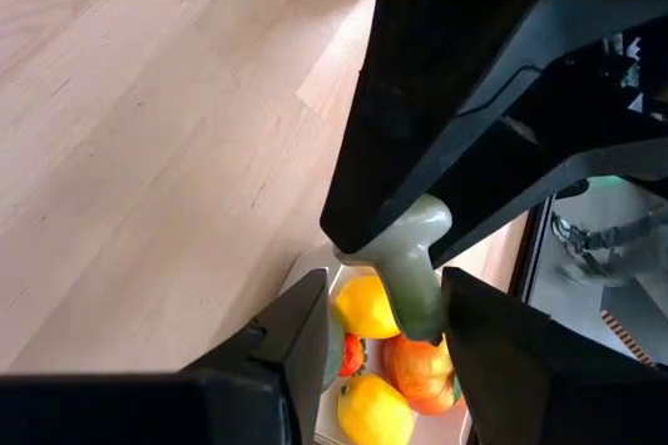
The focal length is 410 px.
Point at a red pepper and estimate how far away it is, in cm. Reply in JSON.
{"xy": [354, 346], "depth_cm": 30.5}
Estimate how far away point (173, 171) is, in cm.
28.3
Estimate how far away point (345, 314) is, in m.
0.304
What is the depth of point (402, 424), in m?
0.302
